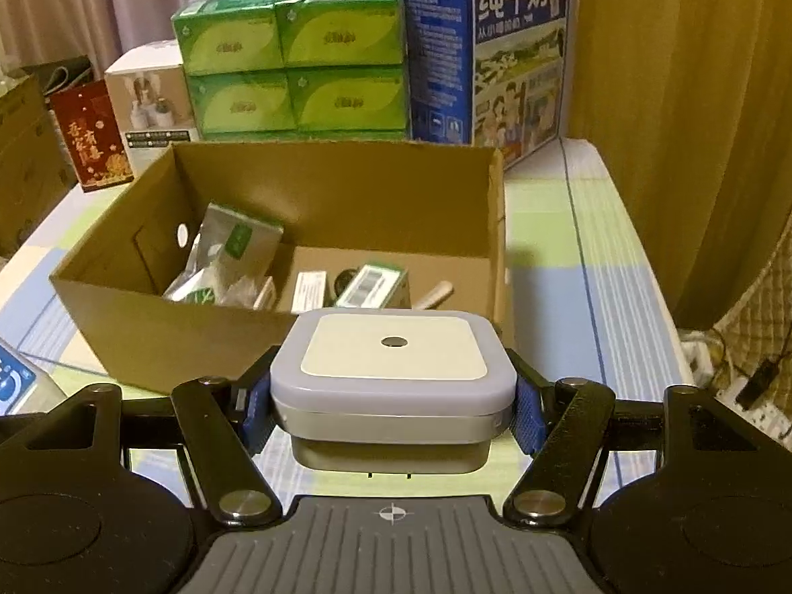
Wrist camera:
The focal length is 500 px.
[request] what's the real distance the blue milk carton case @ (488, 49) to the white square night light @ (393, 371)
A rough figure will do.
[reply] 47 centimetres
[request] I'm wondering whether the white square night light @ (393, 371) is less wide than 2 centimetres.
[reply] No
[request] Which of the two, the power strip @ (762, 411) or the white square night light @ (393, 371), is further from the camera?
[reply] The power strip
